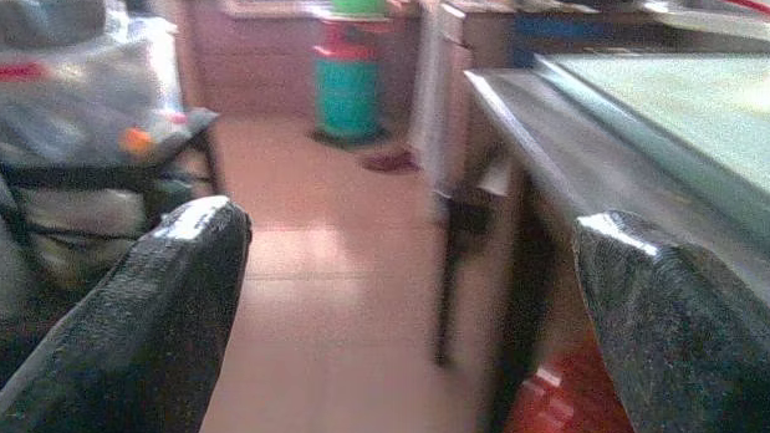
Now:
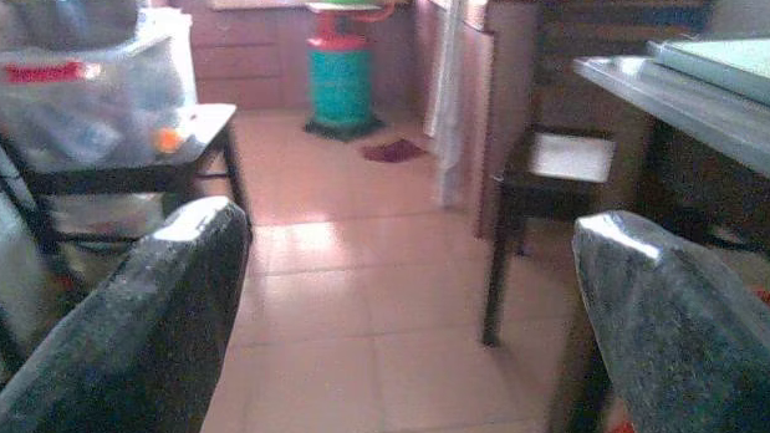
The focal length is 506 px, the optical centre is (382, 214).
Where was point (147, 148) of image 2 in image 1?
[116, 149]
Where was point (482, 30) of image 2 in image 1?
[460, 43]
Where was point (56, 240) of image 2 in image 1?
[32, 234]
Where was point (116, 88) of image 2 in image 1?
[85, 89]
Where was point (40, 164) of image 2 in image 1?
[12, 159]
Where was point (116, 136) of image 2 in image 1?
[84, 135]
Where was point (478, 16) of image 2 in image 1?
[457, 29]
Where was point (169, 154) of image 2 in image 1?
[139, 156]
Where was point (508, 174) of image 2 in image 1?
[457, 191]
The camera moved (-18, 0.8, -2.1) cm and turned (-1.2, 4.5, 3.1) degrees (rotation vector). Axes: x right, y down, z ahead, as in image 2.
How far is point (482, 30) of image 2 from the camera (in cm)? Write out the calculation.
In image 1: (460, 43)
Lens distortion: small
Corrected for the turn = (460, 43) rotated by (1.2, -4.5, -3.1) degrees = (411, 30)
Disparity in x = 411 - 482 = -71 px
Pixels from centre = 411 - 382 = 29 px
Depth = (focal length · move right - pixels from centre · move ahead) / disparity = (506 · (-18) - 29 · (-2.1)) / (-71) = (-9108 - (-60.9)) / (-71) = -9047.1 / (-71) = 127.4 cm
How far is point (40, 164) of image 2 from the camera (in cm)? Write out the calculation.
In image 1: (12, 159)
Lens distortion: small
Corrected for the turn = (12, 159) rotated by (1.2, -4.5, -3.1) degrees = (-57, 167)
Disparity in x = -57 - 40 = -97 px
Pixels from centre = -57 - 382 = -439 px
Depth = (focal length · move right - pixels from centre · move ahead) / disparity = (506 · (-18) - (-439) · (-2.1)) / (-97) = (-9108 - 921.9) / (-97) = -10029.9 / (-97) = 103.4 cm
